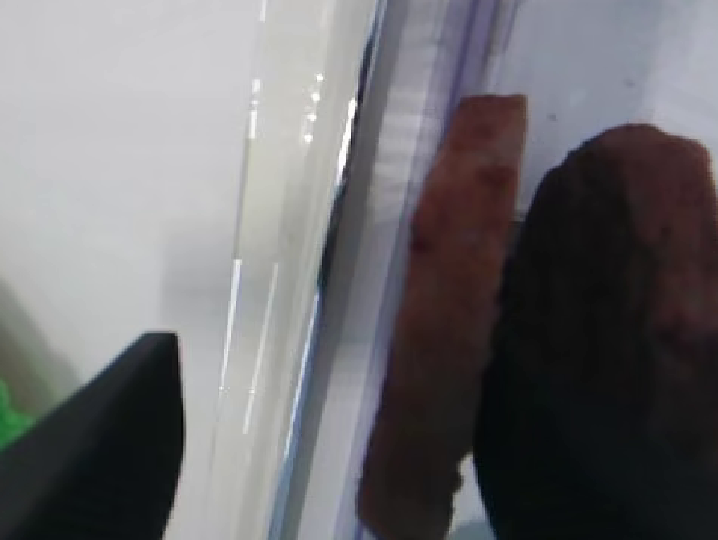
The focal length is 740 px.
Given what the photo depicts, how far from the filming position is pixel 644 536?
0.220ft

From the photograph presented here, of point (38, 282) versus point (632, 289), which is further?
point (38, 282)

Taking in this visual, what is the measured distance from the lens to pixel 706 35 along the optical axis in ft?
0.608

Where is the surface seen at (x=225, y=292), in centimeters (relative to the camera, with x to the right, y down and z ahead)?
(-3.5, 0.6, 19.6)

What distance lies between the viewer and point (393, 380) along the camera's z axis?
11.1 centimetres

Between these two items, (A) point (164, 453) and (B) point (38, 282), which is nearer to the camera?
(A) point (164, 453)

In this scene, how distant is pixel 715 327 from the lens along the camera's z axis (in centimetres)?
10.6

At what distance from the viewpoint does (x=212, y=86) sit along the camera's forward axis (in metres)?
0.181

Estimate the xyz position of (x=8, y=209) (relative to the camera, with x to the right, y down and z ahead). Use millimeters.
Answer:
(-91, -16, 188)

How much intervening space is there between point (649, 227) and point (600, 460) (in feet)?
0.160

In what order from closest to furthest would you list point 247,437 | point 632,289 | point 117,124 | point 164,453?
point 164,453, point 632,289, point 117,124, point 247,437

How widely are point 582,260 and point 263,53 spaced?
0.300 feet

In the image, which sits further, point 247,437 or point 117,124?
point 247,437

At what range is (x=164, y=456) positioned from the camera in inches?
3.65

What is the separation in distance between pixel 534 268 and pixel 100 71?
11.6 centimetres

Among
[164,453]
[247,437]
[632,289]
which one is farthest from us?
[247,437]

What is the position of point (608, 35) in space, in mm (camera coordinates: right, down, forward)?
(62, -58, 184)

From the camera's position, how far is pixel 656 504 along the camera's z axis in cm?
7.3

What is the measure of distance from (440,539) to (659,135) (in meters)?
0.081

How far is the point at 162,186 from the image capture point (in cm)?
18.8

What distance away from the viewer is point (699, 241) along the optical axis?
11.4 cm

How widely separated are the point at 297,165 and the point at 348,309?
4.2 cm

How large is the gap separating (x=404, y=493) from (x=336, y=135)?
3.87 inches
